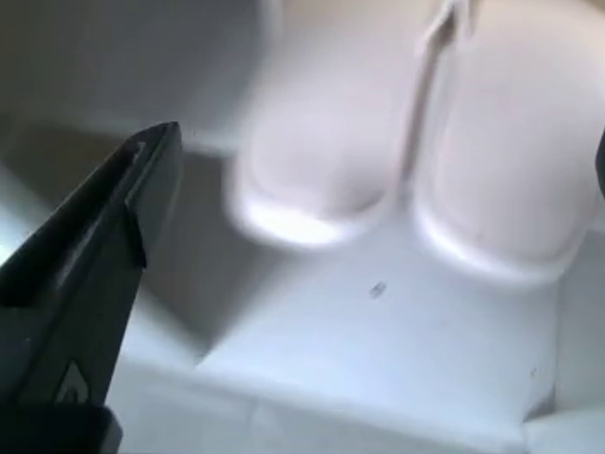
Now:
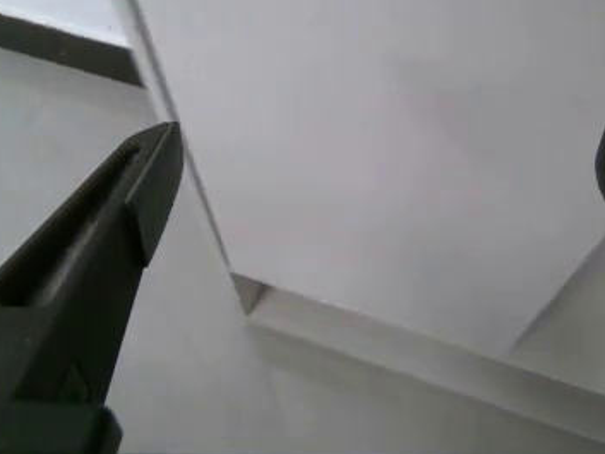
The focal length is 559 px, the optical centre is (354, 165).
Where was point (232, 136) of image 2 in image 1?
out of view
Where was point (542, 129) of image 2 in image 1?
out of view
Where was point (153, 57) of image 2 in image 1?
out of view
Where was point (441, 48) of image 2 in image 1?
out of view
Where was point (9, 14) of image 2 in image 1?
out of view
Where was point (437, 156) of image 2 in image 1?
out of view
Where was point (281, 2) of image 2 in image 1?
out of view
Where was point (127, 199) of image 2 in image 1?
on the gripper
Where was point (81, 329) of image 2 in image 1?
on the gripper
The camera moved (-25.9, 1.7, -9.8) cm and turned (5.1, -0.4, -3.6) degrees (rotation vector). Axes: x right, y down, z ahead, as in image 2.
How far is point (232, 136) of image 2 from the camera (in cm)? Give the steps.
In image 1: out of view, so can't triangulate
Estimated depth ≈ 34.6 cm
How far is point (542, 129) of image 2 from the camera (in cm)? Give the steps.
In image 1: out of view, so can't triangulate
Estimated depth ≈ 26.4 cm
